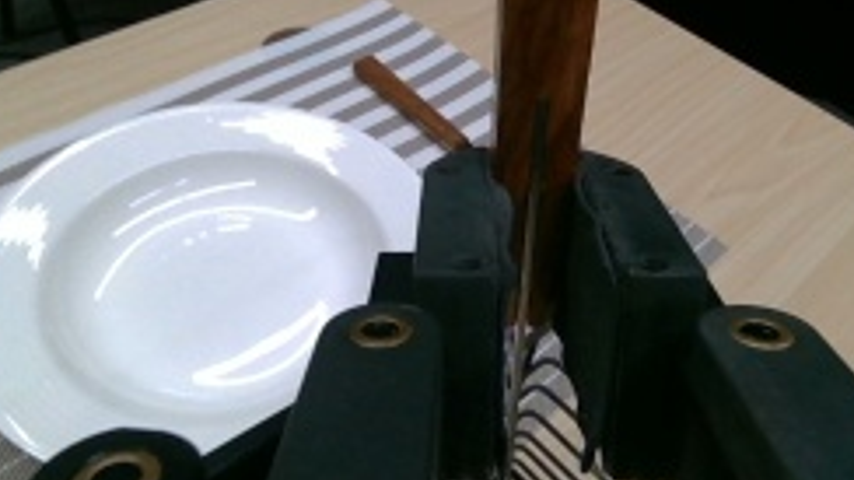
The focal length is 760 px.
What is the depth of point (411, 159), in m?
0.438
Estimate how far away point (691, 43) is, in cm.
55.7
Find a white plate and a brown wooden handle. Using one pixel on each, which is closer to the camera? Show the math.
White plate: pixel (162, 264), depth ≈ 35.9 cm
Brown wooden handle: pixel (397, 92), depth ≈ 46.5 cm
Comparison: 35.9 < 46.5
Closer: white plate
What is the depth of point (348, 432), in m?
0.058
